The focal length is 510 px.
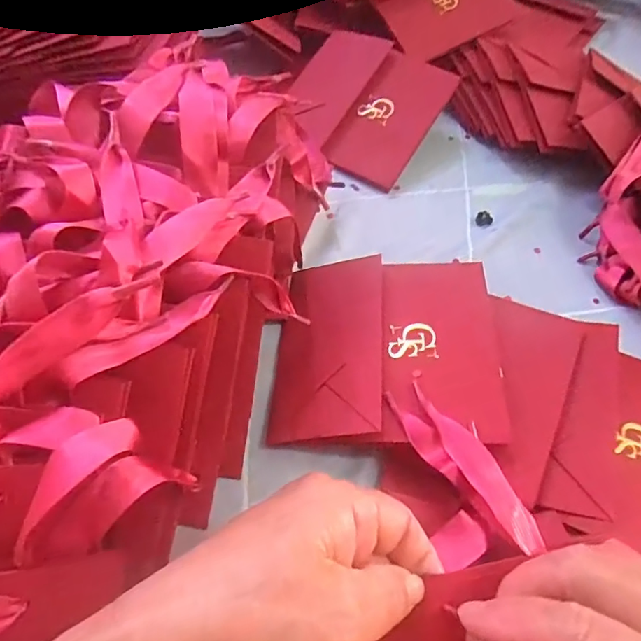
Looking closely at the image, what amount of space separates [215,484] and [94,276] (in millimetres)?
131

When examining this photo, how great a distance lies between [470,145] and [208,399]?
38.1 centimetres

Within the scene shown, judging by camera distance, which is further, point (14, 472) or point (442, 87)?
point (442, 87)

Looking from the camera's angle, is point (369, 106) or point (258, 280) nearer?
point (258, 280)

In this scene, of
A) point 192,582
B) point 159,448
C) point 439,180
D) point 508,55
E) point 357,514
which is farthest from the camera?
point 508,55

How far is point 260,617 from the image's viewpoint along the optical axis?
0.155 metres

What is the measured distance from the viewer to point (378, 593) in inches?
6.92

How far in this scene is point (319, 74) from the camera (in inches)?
19.42

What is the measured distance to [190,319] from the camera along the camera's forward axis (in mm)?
248

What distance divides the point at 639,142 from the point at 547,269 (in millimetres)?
149

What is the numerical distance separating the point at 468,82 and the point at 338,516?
1.563 ft

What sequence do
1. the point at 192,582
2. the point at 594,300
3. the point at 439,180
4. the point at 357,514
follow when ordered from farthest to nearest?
the point at 439,180 > the point at 594,300 > the point at 357,514 > the point at 192,582

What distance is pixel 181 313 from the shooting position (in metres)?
0.248

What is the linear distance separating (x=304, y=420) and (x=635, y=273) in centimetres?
28.2

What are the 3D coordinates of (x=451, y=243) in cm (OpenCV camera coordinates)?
(10.8, -6.3, 41.7)

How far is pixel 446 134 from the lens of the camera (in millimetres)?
511

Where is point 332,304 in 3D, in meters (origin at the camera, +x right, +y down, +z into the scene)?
(0.008, -0.011, 0.349)

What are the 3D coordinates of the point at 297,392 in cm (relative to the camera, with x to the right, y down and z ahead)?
(-1.4, 4.4, 31.4)

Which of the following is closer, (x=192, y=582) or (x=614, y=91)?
(x=192, y=582)

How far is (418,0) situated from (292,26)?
0.440 feet

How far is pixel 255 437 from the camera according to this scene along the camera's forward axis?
0.308 meters

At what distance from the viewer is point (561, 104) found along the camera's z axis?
0.481 metres

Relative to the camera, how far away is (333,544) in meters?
0.177
